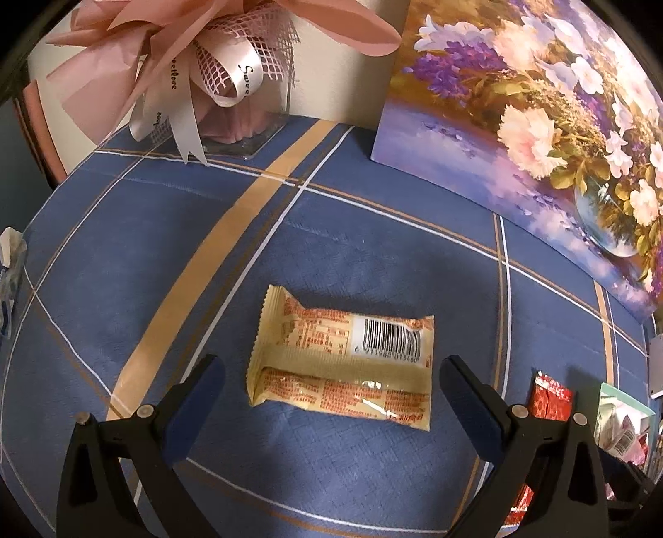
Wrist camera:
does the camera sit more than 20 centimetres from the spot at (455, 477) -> no
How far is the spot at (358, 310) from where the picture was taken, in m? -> about 0.160 metres
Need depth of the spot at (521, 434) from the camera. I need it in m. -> about 0.050 metres
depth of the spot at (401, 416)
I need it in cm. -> about 11.1 centimetres
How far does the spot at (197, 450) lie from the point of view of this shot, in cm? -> about 10.7 centimetres
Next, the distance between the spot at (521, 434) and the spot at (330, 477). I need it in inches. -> about 4.0 inches
